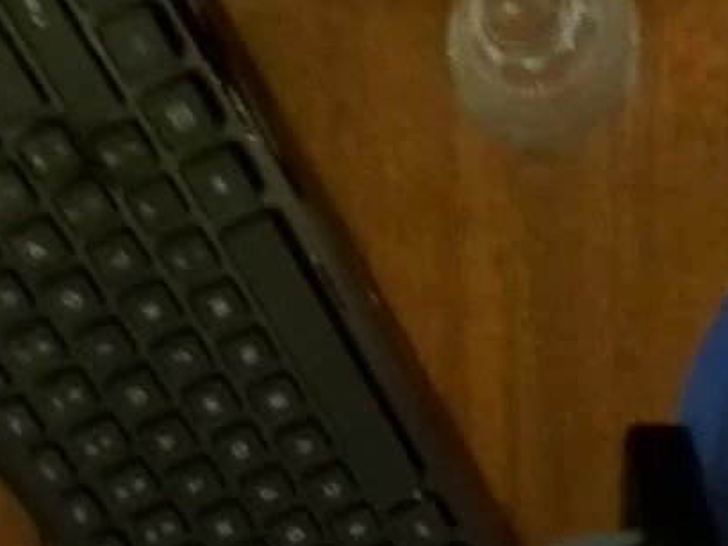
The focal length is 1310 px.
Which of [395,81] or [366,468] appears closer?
[395,81]

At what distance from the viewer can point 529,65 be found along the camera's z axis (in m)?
0.408

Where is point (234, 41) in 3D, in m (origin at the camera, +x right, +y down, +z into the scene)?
(-0.038, -0.069, 0.408)

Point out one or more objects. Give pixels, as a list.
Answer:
- drinking glass (539, 49)

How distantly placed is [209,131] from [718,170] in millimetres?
161

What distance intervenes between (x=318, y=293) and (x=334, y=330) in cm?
1.3

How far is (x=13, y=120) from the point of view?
0.403 m

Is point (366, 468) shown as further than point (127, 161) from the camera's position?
Yes

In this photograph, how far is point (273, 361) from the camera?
427 millimetres

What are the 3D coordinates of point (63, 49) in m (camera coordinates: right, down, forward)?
(-0.085, -0.064, 0.395)

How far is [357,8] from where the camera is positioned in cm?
40.3

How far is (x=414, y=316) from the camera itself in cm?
44.0

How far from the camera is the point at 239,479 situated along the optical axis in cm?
44.5

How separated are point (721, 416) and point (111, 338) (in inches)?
11.86

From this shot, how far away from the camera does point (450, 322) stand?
1.445ft

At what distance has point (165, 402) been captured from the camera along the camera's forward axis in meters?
0.433

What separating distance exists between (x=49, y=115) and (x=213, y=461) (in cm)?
12.3
